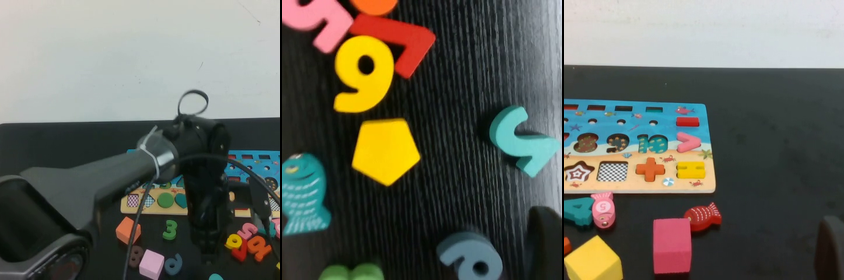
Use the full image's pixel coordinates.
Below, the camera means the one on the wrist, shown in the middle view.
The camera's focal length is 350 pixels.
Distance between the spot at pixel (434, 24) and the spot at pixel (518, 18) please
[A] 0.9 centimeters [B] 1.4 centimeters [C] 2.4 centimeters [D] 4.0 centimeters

[D] 4.0 centimeters

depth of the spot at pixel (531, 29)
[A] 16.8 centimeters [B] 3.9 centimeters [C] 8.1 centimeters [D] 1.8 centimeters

[A] 16.8 centimeters

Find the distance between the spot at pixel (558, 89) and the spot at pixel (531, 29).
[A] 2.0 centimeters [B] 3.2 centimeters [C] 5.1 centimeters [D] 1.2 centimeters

[B] 3.2 centimeters

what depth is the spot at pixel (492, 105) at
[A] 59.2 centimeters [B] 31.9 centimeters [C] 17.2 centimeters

[C] 17.2 centimeters

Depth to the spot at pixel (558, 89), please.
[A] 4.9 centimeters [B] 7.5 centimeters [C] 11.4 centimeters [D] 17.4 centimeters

[D] 17.4 centimeters

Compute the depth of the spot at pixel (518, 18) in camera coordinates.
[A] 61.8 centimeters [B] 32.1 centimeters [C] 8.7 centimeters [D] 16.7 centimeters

[D] 16.7 centimeters

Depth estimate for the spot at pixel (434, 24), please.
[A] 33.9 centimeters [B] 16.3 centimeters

[B] 16.3 centimeters

